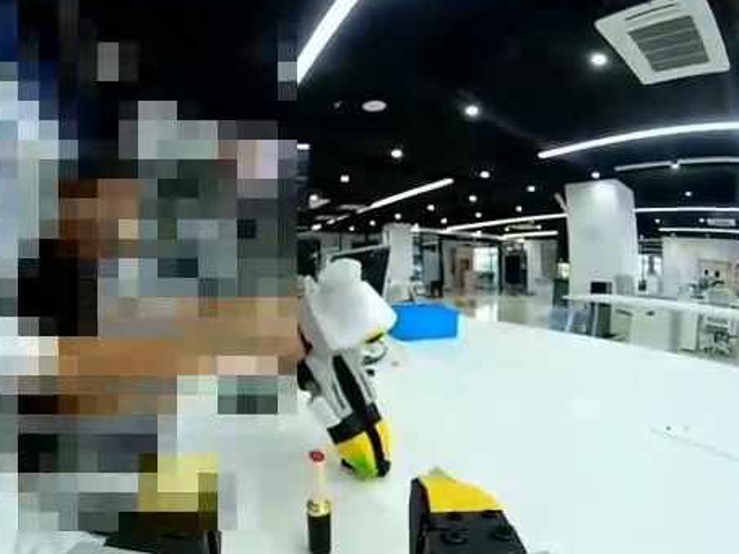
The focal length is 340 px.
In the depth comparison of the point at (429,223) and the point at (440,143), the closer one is the point at (440,143).
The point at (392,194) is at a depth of 5.12 m.
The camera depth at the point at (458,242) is 5.20 m.
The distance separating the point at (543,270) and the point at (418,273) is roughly 2.15 m.
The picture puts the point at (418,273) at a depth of 5.18 m.
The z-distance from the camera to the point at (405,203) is 5.30 m.
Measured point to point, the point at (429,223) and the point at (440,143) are 1.44 m apart.
